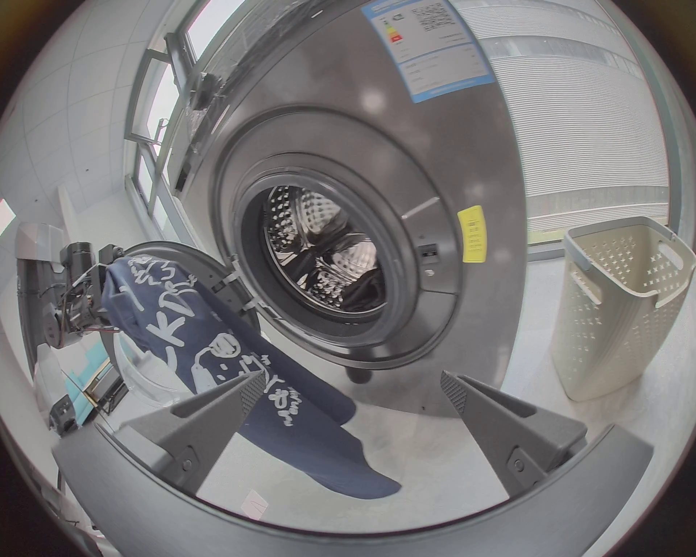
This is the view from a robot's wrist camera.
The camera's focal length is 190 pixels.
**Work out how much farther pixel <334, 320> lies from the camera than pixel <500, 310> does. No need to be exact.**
Just about 10 inches.

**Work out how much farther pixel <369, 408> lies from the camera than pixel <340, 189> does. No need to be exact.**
Just about 12 inches.

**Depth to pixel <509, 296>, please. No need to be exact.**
Its depth is about 6 inches.

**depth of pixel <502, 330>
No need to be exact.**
The depth is 7 inches.

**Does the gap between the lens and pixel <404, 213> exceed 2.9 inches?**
yes

